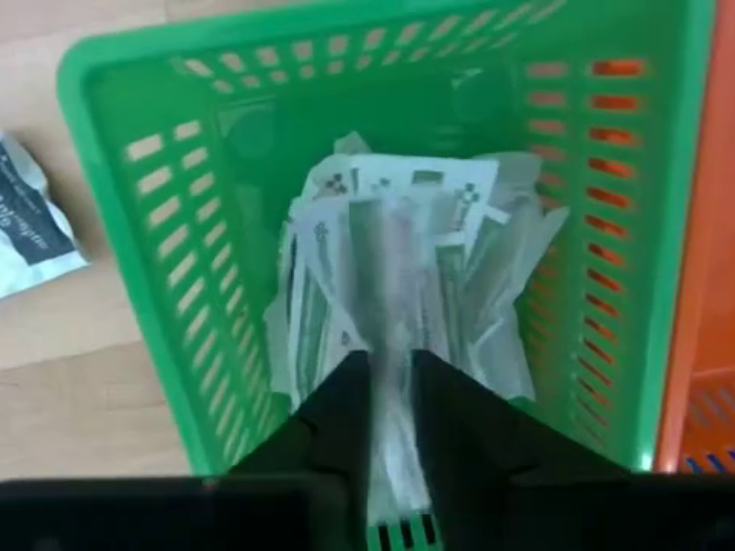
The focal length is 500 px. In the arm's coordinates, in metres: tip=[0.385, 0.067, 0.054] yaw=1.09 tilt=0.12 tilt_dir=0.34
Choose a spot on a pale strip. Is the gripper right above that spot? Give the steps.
Pale strip: pixel (386, 306)
Spot straight below the gripper: (386, 367)
Offset right in the picture ≈ 0.001 m
Offset up in the picture ≈ 0.012 m
Picture right, in the arm's axes = (cos(yaw), sin(yaw)) = (cos(1.09), sin(1.09)) = (0.462, 0.887)
Picture up, in the arm's axes = (-sin(yaw), cos(yaw)) = (-0.887, 0.462)
Move = offset right × picture right + offset up × picture up = 0.001 × (0.462, 0.887) + 0.012 × (-0.887, 0.462) = (-0.010, 0.006) m
Target = tip + move = (0.385, 0.067) + (-0.010, 0.006) = (0.375, 0.073) m
Distance to move = √((-0.010)² + 0.006²) = 0.012 m
Lined up (within 0.02 m)? 0.012 < 0.02, so yes
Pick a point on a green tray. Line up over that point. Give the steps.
Green tray: pixel (153, 244)
Spot straight below the gripper: (386, 367)
Offset right in the picture ≈ -0.048 m
Offset up in the picture ≈ 0.028 m
Picture right, in the arm's axes = (cos(yaw), sin(yaw)) = (cos(1.09), sin(1.09)) = (0.462, 0.887)
Picture up, in the arm's axes = (-sin(yaw), cos(yaw)) = (-0.887, 0.462)
Move = offset right × picture right + offset up × picture up = -0.048 × (0.462, 0.887) + 0.028 × (-0.887, 0.462) = (-0.047, -0.030) m
Target = tip + move = (0.385, 0.067) + (-0.047, -0.030) = (0.338, 0.037) m
Distance to move = √((-0.047)² + (-0.030)²) = 0.056 m
Already lined up (within 0.02 m)? 0.056 ≥ 0.02, so no
